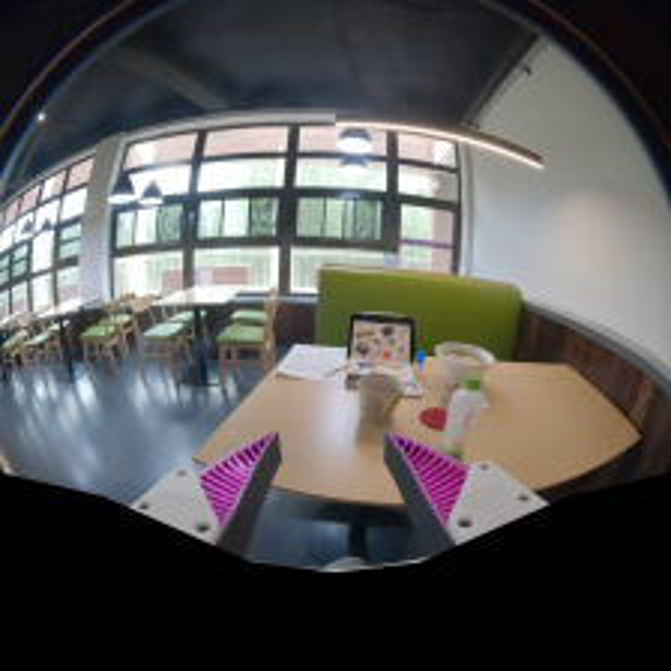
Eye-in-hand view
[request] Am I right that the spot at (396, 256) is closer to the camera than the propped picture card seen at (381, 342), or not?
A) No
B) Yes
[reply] A
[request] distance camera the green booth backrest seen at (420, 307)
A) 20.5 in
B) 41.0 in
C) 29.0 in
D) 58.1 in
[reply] D
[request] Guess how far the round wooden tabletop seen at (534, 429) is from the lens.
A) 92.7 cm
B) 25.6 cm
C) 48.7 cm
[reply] C
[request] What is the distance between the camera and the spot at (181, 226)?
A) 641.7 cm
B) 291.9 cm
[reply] B
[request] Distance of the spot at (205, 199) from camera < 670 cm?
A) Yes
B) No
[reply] A
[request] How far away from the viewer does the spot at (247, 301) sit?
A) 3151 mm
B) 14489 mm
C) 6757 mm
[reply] A
